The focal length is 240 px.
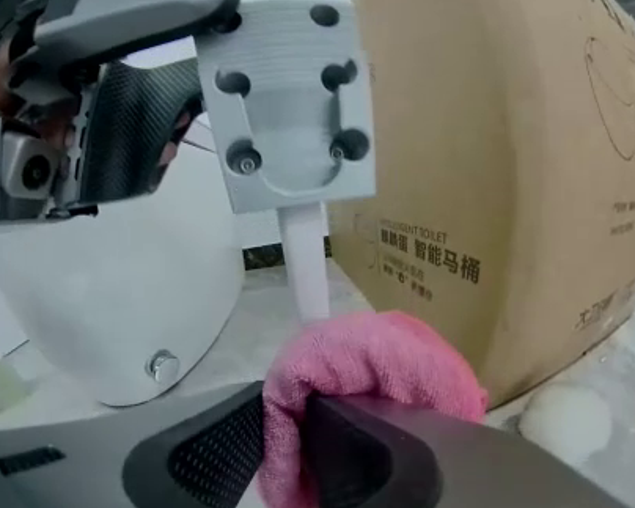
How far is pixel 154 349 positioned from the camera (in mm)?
307

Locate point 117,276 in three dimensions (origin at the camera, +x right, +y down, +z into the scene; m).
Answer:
(-0.280, 0.027, 0.264)

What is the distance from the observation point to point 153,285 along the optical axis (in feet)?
1.05

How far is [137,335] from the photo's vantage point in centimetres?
28.5

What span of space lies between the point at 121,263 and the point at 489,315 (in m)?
0.47

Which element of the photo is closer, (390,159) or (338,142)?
(338,142)

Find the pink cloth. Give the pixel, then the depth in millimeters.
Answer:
(376, 364), 95 millimeters

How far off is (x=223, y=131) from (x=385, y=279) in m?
0.43

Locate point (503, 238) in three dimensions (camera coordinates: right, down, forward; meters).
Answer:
(0.176, -0.017, 0.199)

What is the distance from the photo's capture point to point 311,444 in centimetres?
8.8

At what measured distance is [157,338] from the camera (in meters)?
0.32

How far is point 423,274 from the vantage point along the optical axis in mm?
333

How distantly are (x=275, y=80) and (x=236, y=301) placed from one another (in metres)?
0.67

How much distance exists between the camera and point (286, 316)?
57.0 cm

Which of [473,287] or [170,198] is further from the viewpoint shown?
[170,198]

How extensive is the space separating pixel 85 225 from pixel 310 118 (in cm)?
32.6

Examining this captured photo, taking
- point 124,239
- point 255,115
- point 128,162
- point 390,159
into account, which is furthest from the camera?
point 390,159

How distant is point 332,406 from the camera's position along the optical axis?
80 millimetres
